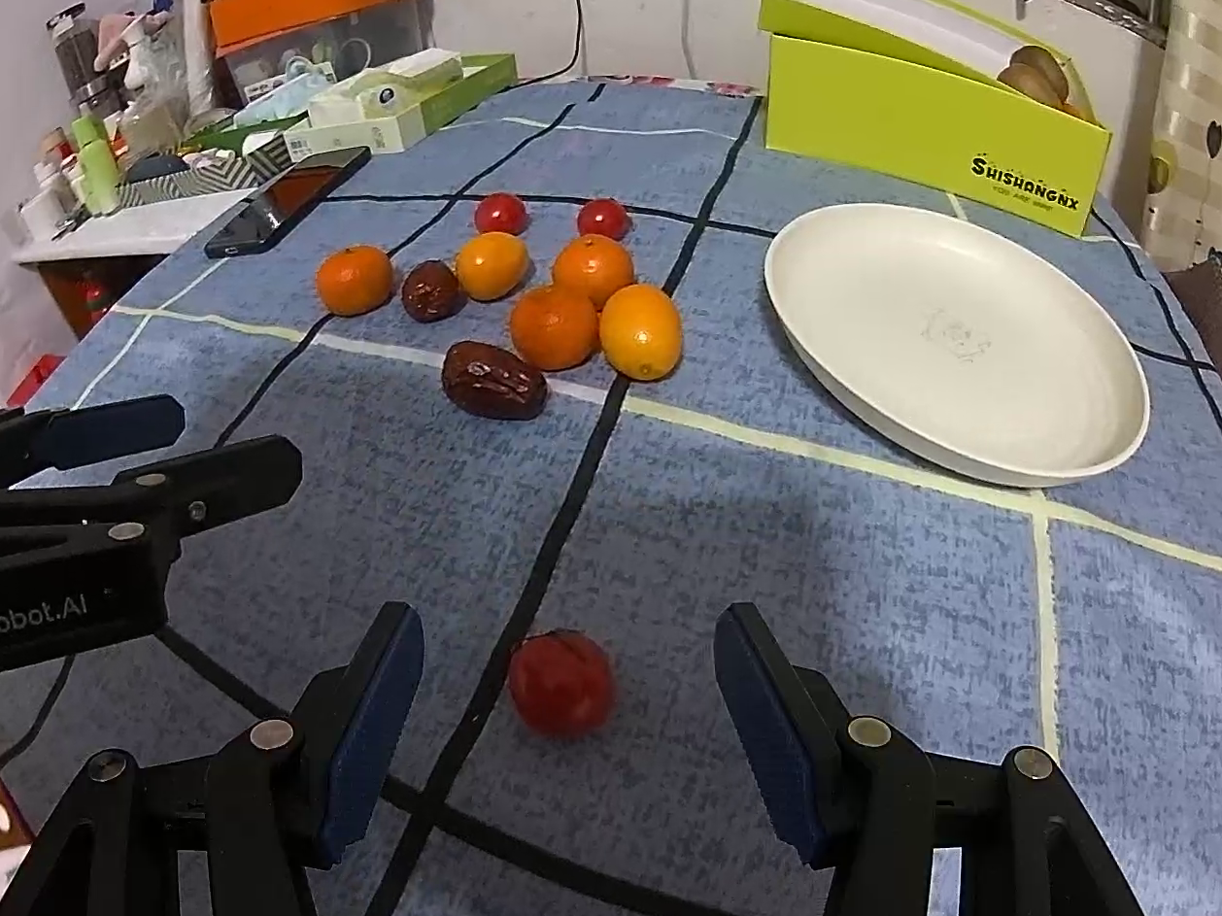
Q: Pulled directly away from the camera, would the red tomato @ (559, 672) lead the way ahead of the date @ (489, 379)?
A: no
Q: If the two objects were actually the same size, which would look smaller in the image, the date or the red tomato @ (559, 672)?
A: the date
